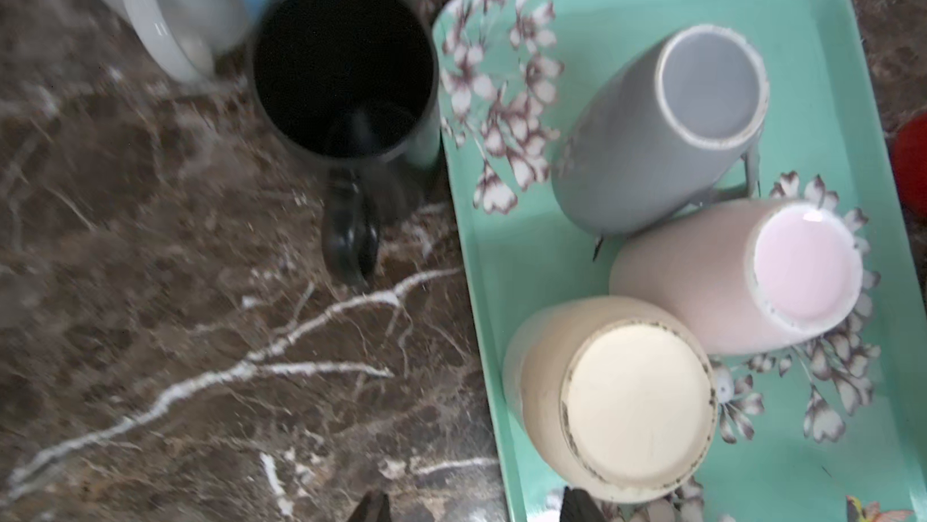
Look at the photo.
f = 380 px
If a tool must reach the upright black mug near (341, 65) from the side not facing the cream mug near (633, 396), is that right or left, from the camera's view?
left
If you scatter-plot the objects' pixel coordinates on matplotlib's default y-up axes without inverting them, which of the cream mug near (633, 396) or the upright black mug near (341, 65) is plotted lower?
the upright black mug
Shifting my gaze from the cream mug near (633, 396) to the upright black mug near (341, 65) in this shot, do my eyes move left or right?
left
After rotating the image 180 degrees, would the cream mug near (633, 396) be shown lower than the upright black mug near (341, 65)?
no
